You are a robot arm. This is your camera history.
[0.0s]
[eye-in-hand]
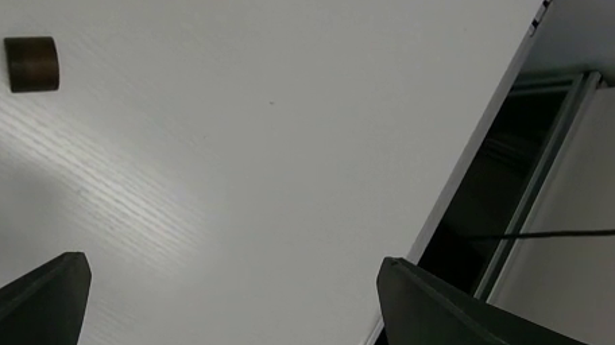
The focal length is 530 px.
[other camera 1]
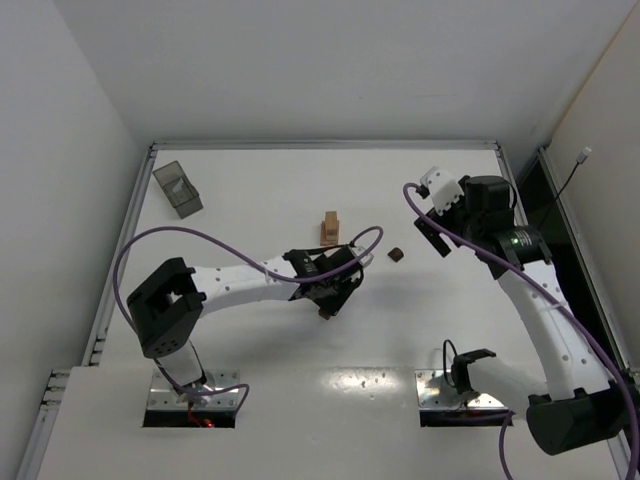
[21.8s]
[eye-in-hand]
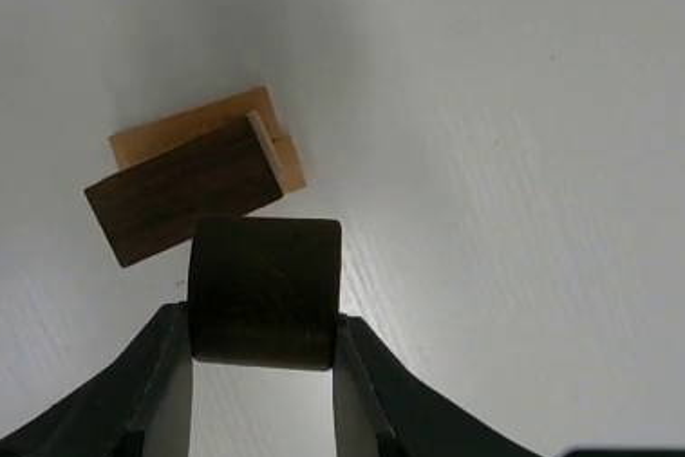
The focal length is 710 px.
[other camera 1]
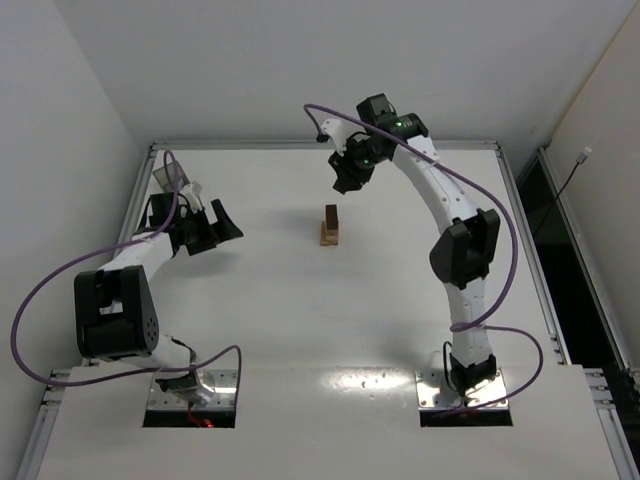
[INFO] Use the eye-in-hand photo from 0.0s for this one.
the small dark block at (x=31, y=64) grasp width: 3.1 cm.
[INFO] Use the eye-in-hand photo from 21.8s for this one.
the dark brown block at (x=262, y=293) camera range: 14.6 cm.
